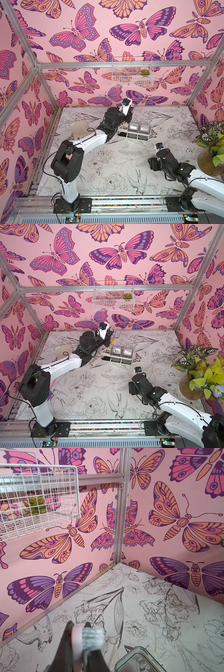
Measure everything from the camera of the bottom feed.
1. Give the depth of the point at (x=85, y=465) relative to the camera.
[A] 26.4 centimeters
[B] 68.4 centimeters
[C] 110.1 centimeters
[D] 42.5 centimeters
[D] 42.5 centimeters
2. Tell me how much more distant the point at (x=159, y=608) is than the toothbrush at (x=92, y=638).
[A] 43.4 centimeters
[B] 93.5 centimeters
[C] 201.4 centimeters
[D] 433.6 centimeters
[A] 43.4 centimeters
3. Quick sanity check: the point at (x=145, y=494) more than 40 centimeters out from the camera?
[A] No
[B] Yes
[B] Yes
